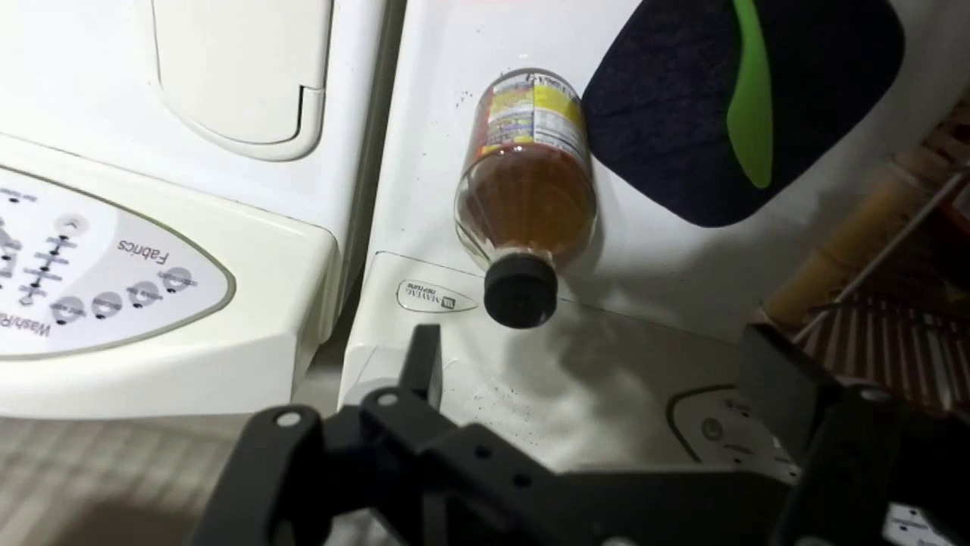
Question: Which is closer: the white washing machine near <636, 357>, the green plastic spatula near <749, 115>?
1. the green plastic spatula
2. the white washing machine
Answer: 1.

